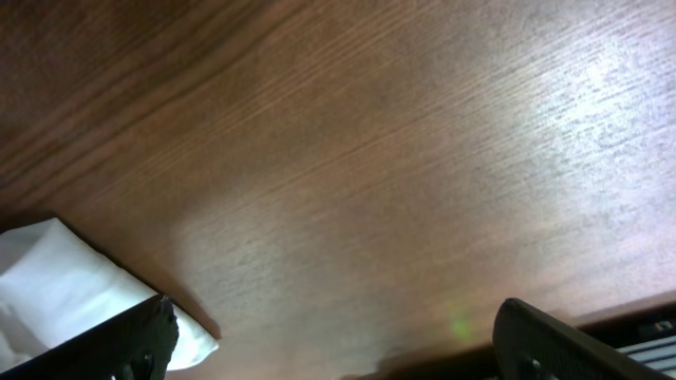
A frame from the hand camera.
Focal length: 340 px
From fingertips to the white cloth located at [55, 259], what's the distance, in metres? No need to be exact. Answer in JSON.
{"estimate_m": 0.24}

